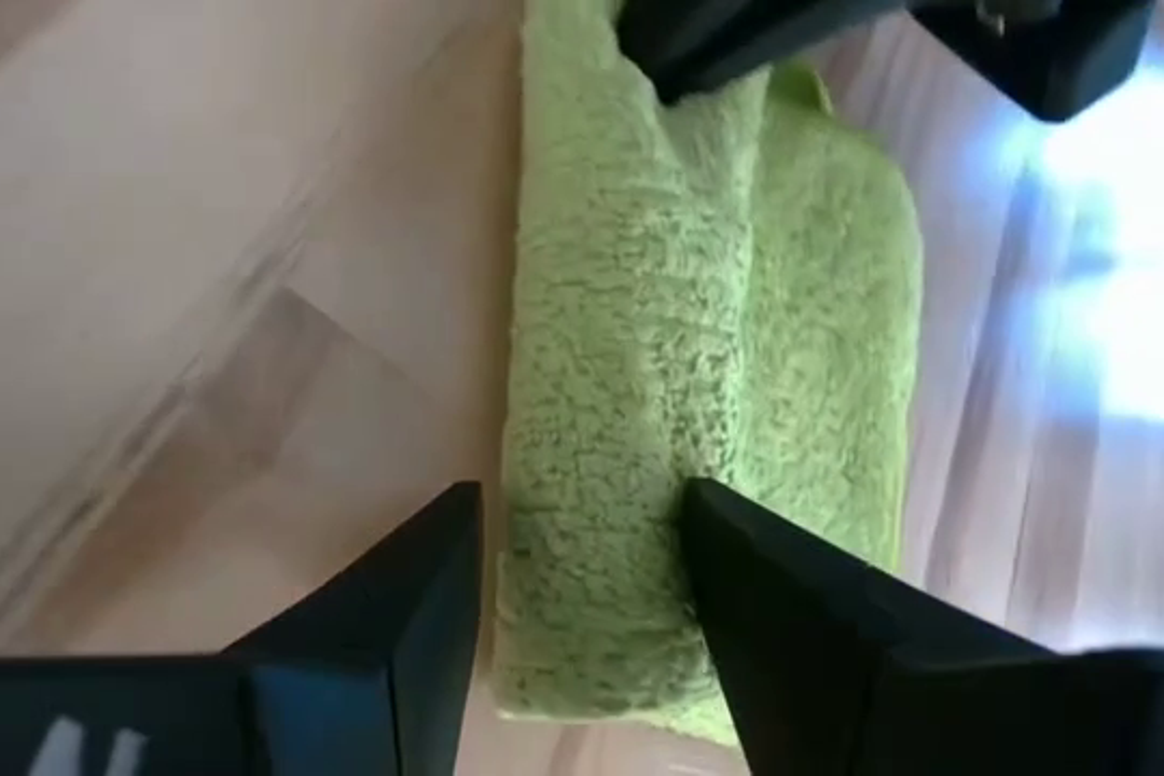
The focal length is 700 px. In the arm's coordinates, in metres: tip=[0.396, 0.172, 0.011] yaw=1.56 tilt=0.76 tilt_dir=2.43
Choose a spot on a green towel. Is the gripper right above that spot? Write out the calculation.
Green towel: pixel (716, 287)
Going straight down, the gripper lands at: (582, 509)
Error right in the image ≈ 0.022 m
Error up in the image ≈ 0.037 m
Image right, in the arm's axes = (cos(yaw), sin(yaw)) = (cos(1.56), sin(1.56)) = (0.011, 1.000)
Image up, in the arm's axes = (-sin(yaw), cos(yaw)) = (-1.000, 0.011)
Move = error right × image right + error up × image up = 0.022 × (0.011, 1.000) + 0.037 × (-1.000, 0.011) = (-0.037, 0.022) m
New position = tip + move = (0.396, 0.172) + (-0.037, 0.022) = (0.359, 0.194) m
Length of the move = √((-0.037)² + 0.022²) = 0.043 m
Lined up (within 0.02 m)? 0.043 ≥ 0.02, so no
